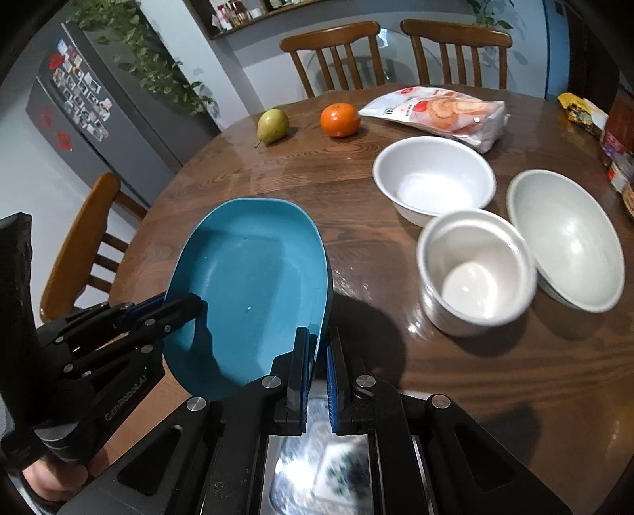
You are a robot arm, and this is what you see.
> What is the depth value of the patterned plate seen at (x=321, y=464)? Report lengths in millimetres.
144
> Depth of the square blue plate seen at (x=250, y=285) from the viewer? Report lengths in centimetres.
15.8
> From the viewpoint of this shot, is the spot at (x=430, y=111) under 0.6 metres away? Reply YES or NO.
YES
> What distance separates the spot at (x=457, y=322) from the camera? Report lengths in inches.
5.1
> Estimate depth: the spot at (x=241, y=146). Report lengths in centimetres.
43.4
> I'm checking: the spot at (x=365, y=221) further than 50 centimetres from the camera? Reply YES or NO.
NO
